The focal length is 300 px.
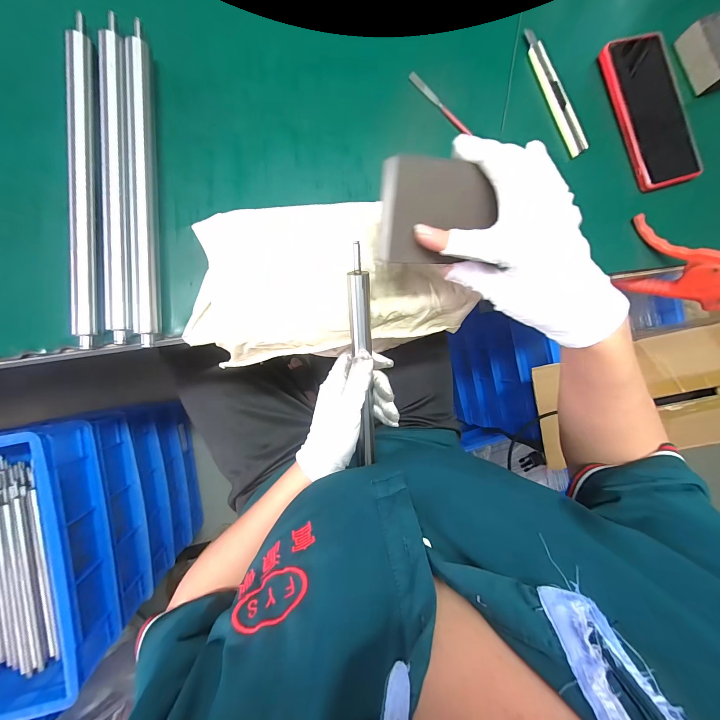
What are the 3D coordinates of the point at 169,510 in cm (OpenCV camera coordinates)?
(-47.1, 37.2, 75.0)

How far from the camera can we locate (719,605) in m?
0.152

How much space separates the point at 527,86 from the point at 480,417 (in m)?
0.762

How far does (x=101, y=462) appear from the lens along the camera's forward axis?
0.558 metres

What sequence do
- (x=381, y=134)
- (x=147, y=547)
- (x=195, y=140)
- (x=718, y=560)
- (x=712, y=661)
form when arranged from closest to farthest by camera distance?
(x=712, y=661)
(x=718, y=560)
(x=195, y=140)
(x=381, y=134)
(x=147, y=547)

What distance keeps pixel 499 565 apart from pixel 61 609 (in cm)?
63.0

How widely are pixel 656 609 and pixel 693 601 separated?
0.77 inches

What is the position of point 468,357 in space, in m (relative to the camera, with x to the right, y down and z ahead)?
(0.314, -0.008, 0.875)

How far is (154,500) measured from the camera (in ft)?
2.345

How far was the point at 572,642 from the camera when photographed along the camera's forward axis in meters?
0.138

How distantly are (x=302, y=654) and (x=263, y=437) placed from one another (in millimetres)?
285

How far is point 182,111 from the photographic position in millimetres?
266

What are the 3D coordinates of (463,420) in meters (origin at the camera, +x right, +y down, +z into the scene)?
(0.343, 0.199, 1.005)

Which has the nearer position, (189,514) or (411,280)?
(411,280)

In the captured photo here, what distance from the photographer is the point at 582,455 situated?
0.971 ft

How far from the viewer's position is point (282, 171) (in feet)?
0.932

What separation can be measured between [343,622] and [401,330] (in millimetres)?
233

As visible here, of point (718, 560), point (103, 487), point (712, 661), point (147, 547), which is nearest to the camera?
point (712, 661)

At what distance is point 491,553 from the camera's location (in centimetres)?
18.2

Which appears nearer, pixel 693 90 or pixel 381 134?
pixel 381 134

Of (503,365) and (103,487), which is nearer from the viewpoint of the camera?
(103,487)

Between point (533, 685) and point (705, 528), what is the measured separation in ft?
0.561

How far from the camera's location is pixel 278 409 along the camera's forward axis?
43.8 cm
